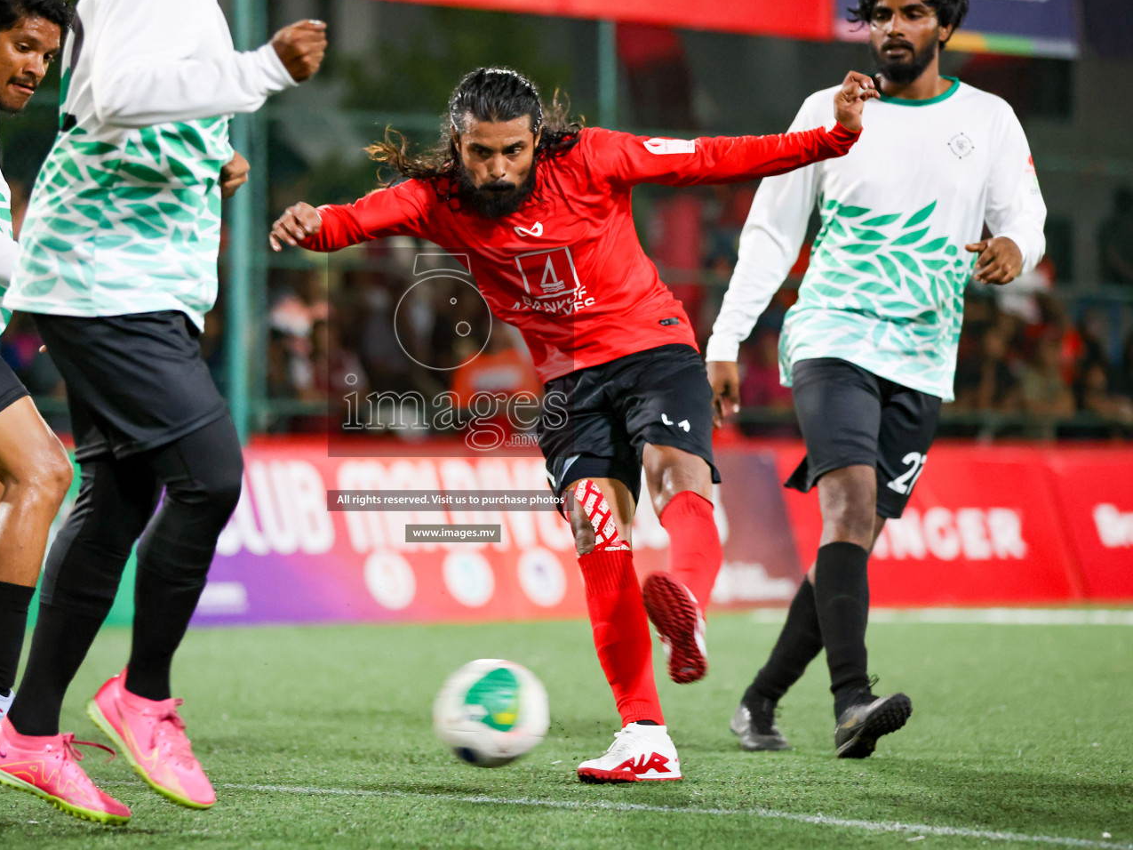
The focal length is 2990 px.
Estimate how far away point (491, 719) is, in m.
8.04
